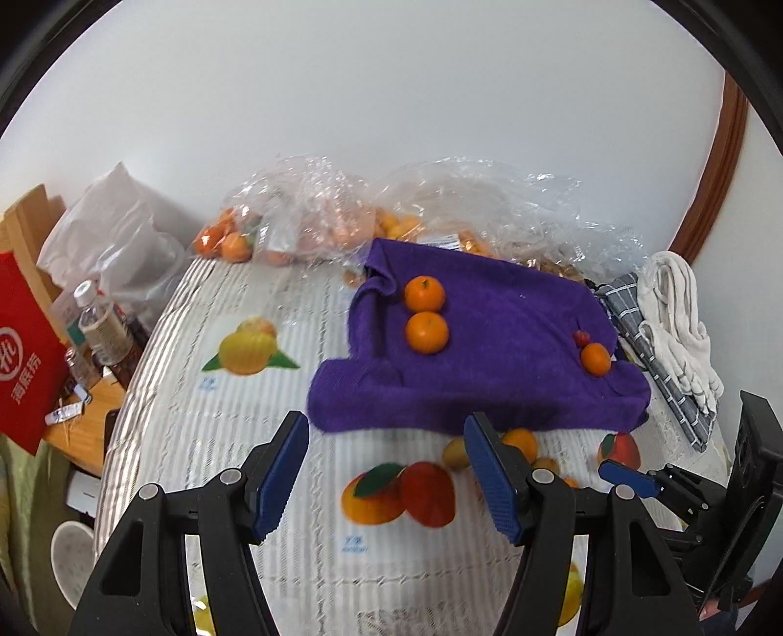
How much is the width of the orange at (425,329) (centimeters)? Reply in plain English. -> 4.0 cm or so.
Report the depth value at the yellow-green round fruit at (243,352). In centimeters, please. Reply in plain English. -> That's 24.7 cm.
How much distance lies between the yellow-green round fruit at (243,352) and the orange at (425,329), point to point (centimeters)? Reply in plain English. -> About 16.3 cm, straight-line.
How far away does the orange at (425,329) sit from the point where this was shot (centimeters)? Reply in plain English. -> I'd say 26.2 cm.
